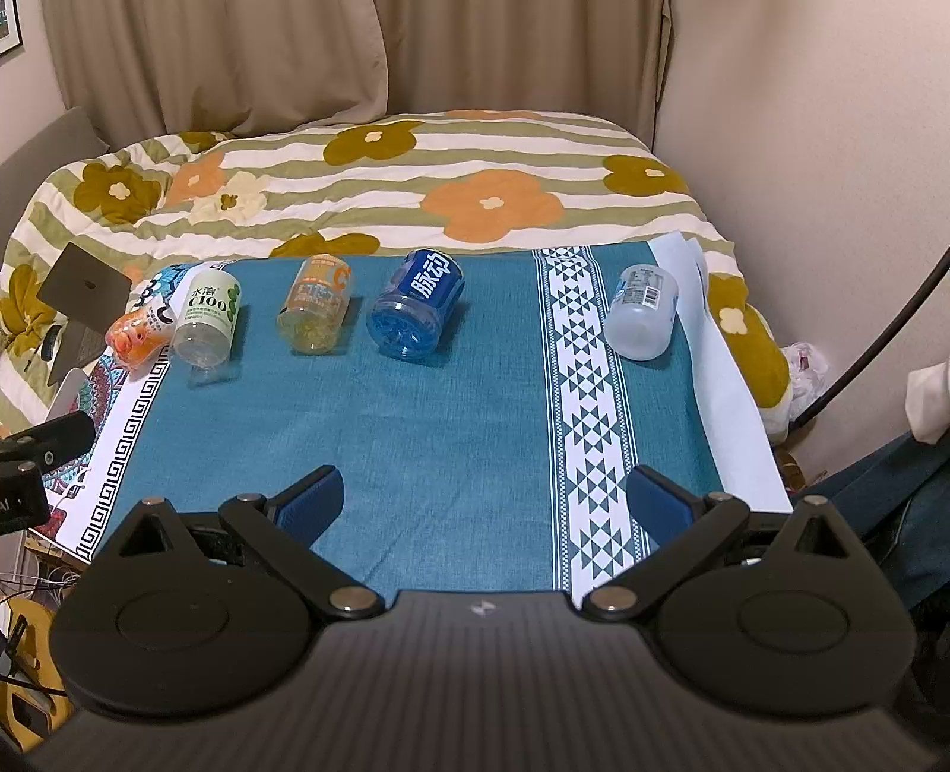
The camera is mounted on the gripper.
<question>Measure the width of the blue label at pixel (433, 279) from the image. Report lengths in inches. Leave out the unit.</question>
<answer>2.3</answer>
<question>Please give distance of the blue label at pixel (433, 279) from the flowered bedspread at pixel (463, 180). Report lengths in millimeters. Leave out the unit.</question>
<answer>659</answer>
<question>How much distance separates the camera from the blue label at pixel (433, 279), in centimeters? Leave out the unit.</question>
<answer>38.8</answer>
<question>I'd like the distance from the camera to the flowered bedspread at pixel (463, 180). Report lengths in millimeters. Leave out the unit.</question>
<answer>943</answer>
